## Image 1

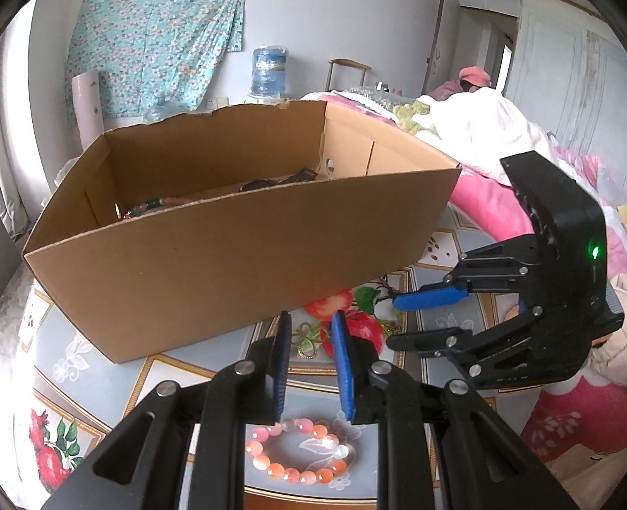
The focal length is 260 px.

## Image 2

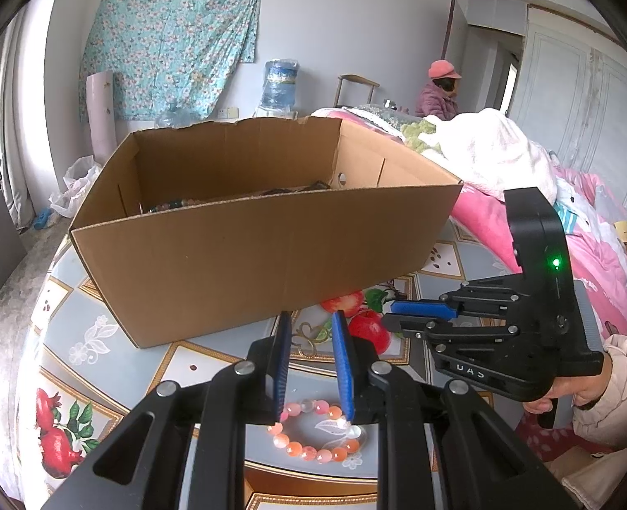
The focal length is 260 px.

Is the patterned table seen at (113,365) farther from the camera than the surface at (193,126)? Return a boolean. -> false
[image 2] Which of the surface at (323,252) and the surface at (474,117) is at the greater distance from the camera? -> the surface at (474,117)
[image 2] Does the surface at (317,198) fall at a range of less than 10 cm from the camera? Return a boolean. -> false
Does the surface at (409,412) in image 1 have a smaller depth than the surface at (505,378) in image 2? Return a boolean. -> true
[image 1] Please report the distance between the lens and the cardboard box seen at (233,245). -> around 12.0 cm
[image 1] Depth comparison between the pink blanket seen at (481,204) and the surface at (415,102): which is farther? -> the surface at (415,102)
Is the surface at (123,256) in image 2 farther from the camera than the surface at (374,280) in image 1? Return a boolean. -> false
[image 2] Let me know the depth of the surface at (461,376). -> around 12.1 cm
